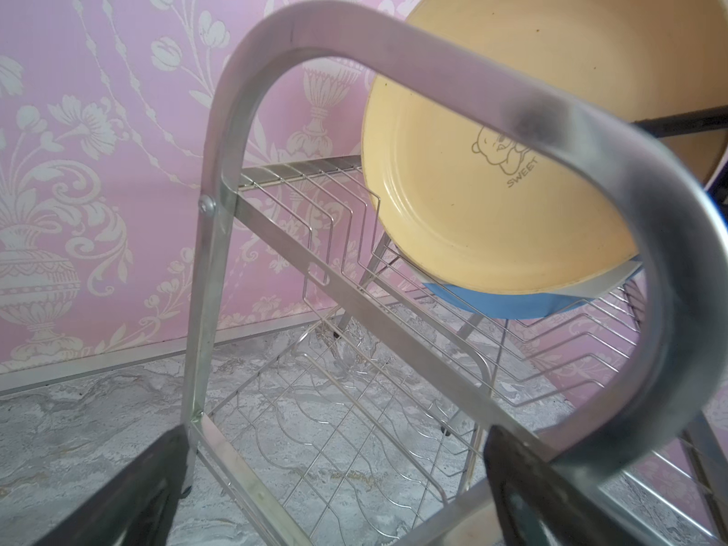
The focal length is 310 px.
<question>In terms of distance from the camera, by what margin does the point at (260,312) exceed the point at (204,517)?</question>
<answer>Roughly 21.2 cm</answer>
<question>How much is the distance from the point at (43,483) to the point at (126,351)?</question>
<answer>Roughly 15.0 cm</answer>
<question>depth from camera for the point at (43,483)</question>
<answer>Roughly 26.8 cm</answer>
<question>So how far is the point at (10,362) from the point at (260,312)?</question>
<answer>Roughly 30.7 cm</answer>
